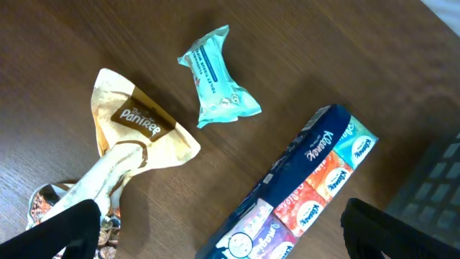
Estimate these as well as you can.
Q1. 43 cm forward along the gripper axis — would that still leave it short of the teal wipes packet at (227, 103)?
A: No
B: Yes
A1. A

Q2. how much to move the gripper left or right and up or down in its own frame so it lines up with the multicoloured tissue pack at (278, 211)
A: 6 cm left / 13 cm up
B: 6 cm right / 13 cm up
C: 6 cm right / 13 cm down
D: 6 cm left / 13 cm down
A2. C

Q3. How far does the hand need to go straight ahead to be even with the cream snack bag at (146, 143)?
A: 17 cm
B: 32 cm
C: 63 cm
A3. A

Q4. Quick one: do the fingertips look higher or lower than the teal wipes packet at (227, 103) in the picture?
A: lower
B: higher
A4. A

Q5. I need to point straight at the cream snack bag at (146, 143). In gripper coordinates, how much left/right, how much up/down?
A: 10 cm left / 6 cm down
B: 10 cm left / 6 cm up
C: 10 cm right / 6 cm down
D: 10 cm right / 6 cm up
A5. A

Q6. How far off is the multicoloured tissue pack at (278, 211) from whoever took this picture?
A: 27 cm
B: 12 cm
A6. A

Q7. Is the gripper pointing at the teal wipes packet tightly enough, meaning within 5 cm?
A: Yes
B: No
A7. A

